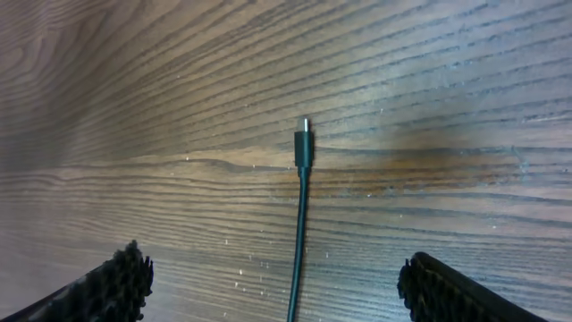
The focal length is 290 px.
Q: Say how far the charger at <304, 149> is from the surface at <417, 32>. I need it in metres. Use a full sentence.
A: The surface at <417, 32> lies at a distance from the charger at <304, 149> of about 0.081 m.
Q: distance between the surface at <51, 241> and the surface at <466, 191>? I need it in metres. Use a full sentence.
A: Taking depth into account, the surface at <51, 241> and the surface at <466, 191> are 0.368 m apart.
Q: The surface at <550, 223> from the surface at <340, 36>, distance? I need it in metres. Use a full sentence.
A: The distance of the surface at <550, 223> from the surface at <340, 36> is about 0.131 m.
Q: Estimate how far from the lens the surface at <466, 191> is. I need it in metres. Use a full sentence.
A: Relative to the camera, the surface at <466, 191> sits at a depth of 0.138 m.
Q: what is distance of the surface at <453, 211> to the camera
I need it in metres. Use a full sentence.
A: The distance from the camera to the surface at <453, 211> is 0.141 m.
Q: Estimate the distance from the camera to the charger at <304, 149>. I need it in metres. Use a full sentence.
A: Seen from the camera, the charger at <304, 149> lies at a depth of 0.163 m.
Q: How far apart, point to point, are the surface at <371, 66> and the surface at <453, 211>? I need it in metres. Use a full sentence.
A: Going straight from the surface at <371, 66> to the surface at <453, 211> covers 0.083 m.
